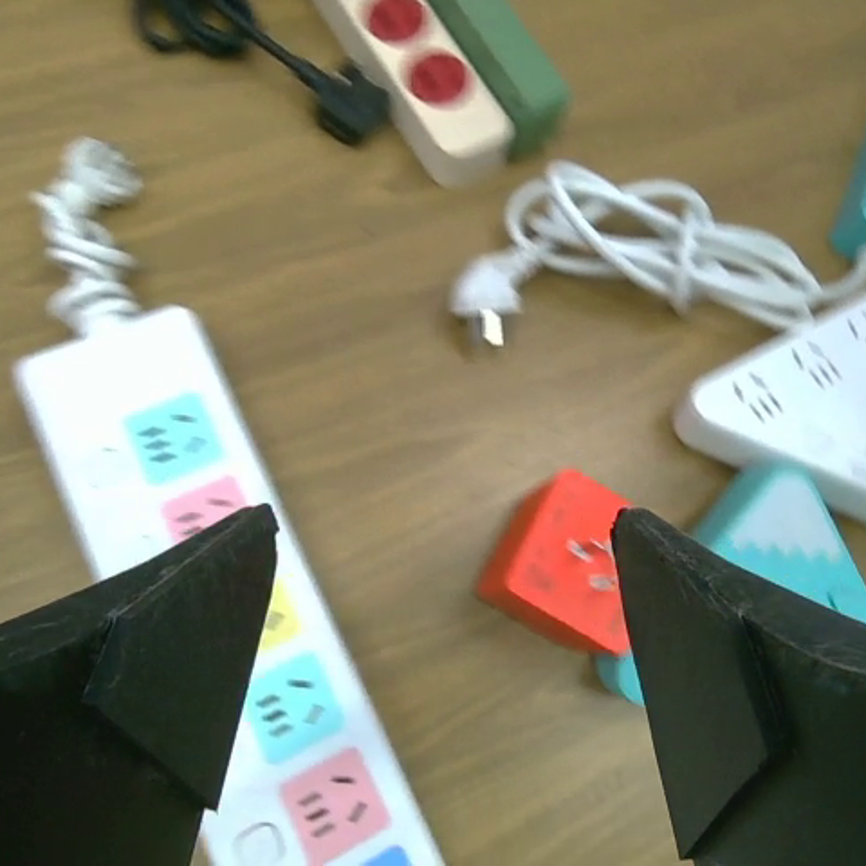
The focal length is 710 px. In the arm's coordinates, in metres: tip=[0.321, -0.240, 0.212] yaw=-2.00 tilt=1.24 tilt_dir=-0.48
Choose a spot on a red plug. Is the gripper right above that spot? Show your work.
Red plug: pixel (549, 576)
Where the gripper would land: (393, 616)
Error right in the picture ≈ 0.059 m
Error up in the picture ≈ 0.010 m
Picture right, in the arm's axes = (cos(yaw), sin(yaw)) = (cos(-2.00), sin(-2.00)) = (-0.416, -0.909)
Picture up, in the arm's axes = (-sin(yaw), cos(yaw)) = (0.909, -0.416)
Move = error right × picture right + error up × picture up = 0.059 × (-0.416, -0.909) + 0.010 × (0.909, -0.416) = (-0.015, -0.058) m
Goal = tip + move = (0.321, -0.240) + (-0.015, -0.058) = (0.306, -0.298) m
Length of the move = √((-0.015)² + (-0.058)²) = 0.060 m
Lined up (within 0.02 m)? 0.060 ≥ 0.02, so no
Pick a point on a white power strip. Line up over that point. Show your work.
White power strip: pixel (830, 397)
Where the gripper would land: (393, 616)
Error right in the picture ≈ 0.218 m
Error up in the picture ≈ 0.108 m
Picture right, in the arm's axes = (cos(yaw), sin(yaw)) = (cos(-2.00), sin(-2.00)) = (-0.416, -0.909)
Picture up, in the arm's axes = (-sin(yaw), cos(yaw)) = (0.909, -0.416)
Move = error right × picture right + error up × picture up = 0.218 × (-0.416, -0.909) + 0.108 × (0.909, -0.416) = (0.007, -0.243) m
Goal = tip + move = (0.321, -0.240) + (0.007, -0.243) = (0.328, -0.483) m
Length of the move = √(0.007² + (-0.243)²) = 0.243 m
Already lined up (within 0.02 m)? 0.243 ≥ 0.02, so no
